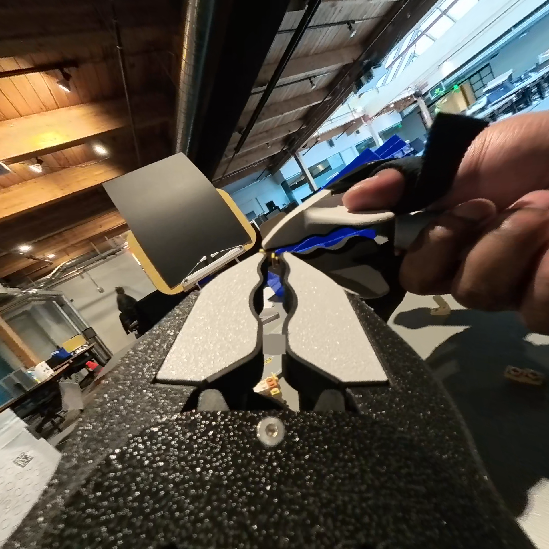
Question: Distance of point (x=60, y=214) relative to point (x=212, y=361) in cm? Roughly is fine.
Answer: about 606 centimeters

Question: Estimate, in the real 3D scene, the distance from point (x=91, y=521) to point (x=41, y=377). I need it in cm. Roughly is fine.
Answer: about 481 centimeters

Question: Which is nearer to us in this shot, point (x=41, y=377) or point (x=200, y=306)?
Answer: point (x=200, y=306)

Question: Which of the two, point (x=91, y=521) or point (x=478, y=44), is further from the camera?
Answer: point (x=478, y=44)

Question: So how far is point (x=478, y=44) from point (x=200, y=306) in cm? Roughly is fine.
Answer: about 708 centimeters

